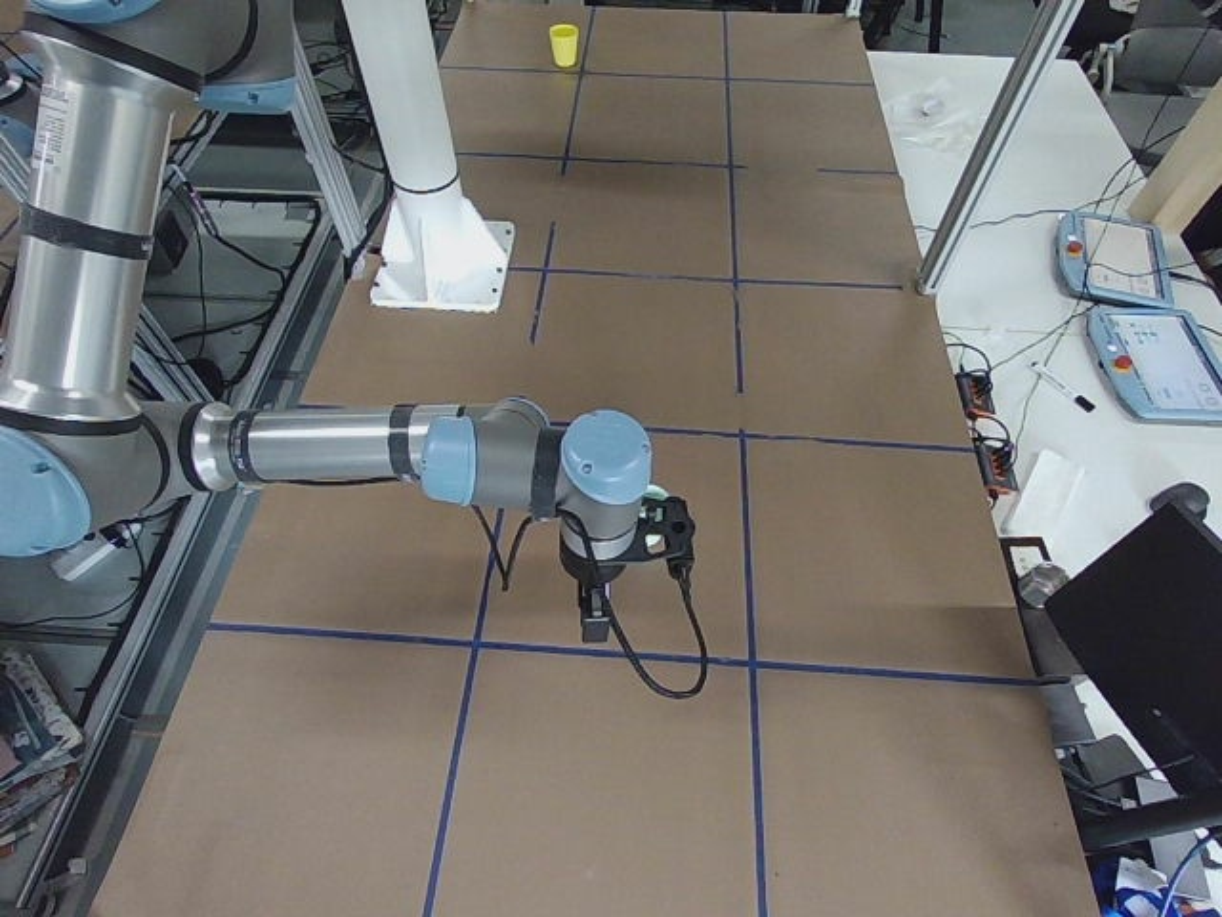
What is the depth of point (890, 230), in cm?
156.5
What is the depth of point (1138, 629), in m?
0.841
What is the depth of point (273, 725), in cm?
95.9
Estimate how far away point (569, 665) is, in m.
1.009
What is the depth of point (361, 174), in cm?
134.0
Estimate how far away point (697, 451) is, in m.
1.219
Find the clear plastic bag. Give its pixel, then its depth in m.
(932, 119), 1.949 m
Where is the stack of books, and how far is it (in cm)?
(41, 742), 152.3 cm
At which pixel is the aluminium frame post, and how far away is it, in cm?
(1049, 35), 101.8 cm
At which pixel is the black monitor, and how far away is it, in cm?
(1148, 616), 82.1 cm
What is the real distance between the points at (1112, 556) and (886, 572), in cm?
30.2
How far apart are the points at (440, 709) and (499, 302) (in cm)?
79.1
